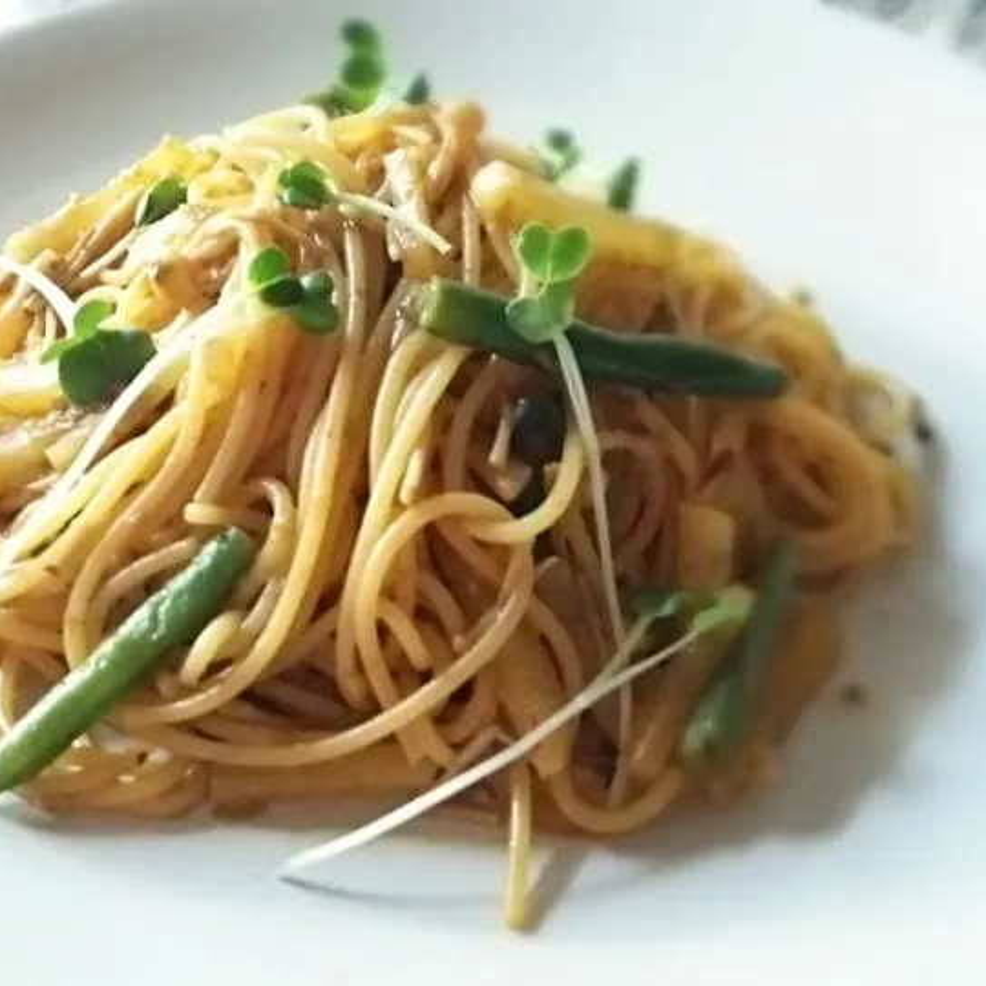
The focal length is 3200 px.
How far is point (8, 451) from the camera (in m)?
0.449
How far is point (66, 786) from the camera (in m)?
0.413
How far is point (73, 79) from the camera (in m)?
0.528
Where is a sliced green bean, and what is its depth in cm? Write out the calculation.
Position in the image: (596, 347)
Opposite edges: (420, 311), (786, 388)
Apparent span = √((786 - 420)² + (388 - 311)²) = 374 px
True span ≈ 5.0 cm
Distance = focal length · true span / apparent span = 3200 · 5.0 / 374 = 42.8 cm
